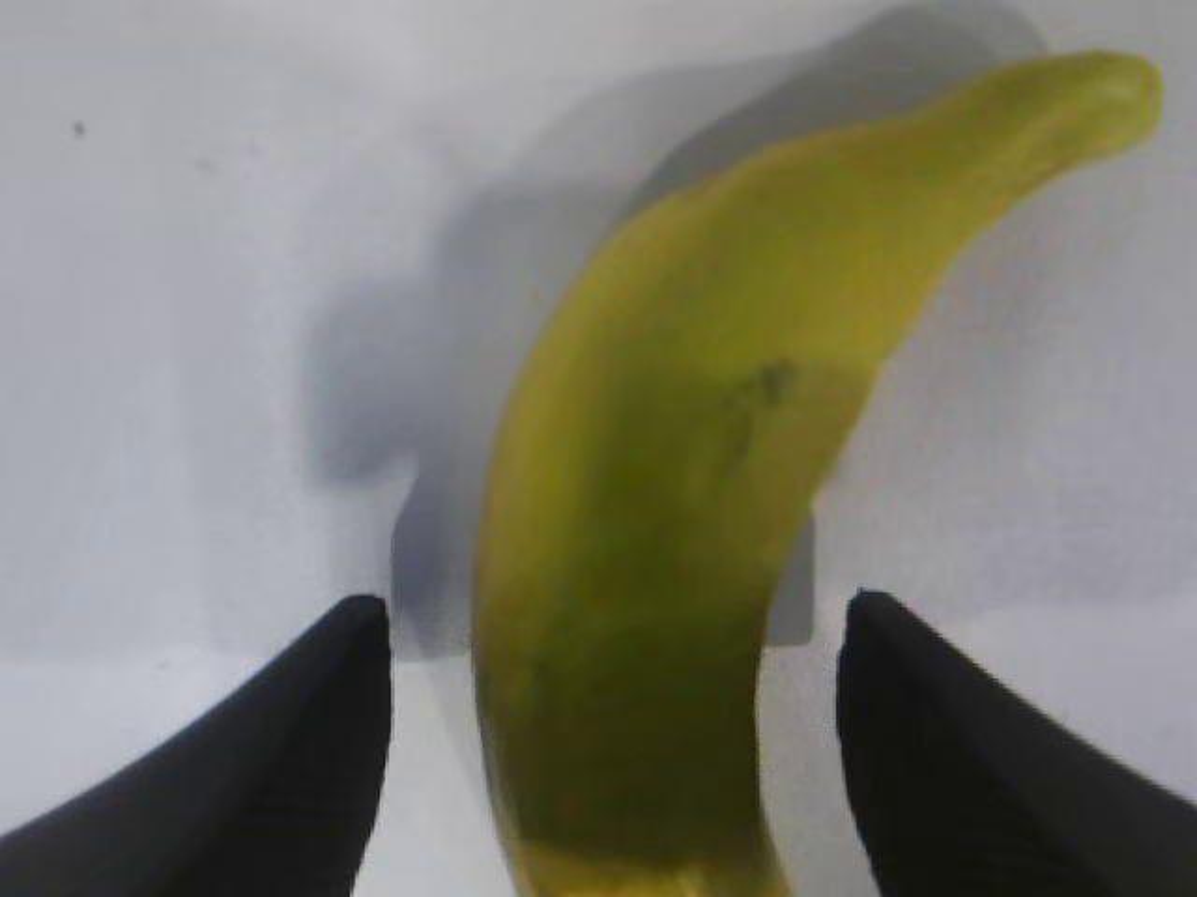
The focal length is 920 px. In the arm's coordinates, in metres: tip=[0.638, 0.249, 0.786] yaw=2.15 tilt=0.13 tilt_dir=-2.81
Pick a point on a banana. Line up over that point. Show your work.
Banana: pixel (655, 559)
Going straight down, the gripper lands at: (615, 661)
Gap right in the image ≈ 0.002 m
Gap up in the image ≈ 0.025 m
Image right, in the arm's axes = (cos(yaw), sin(yaw)) = (cos(2.15), sin(2.15)) = (-0.547, 0.837)
Image up, in the arm's axes = (-sin(yaw), cos(yaw)) = (-0.837, -0.547)
Move = gap right · image right + gap up · image up = 0.002 · (-0.547, 0.837) + 0.025 · (-0.837, -0.547) = (-0.022, -0.012) m
Goal = tip + move = (0.638, 0.249) + (-0.022, -0.012) = (0.616, 0.237) m
Length of the move = √((-0.022)² + (-0.012)²) = 0.025 m
Already lined up (within 0.02 m)? 0.025 ≥ 0.02, so no
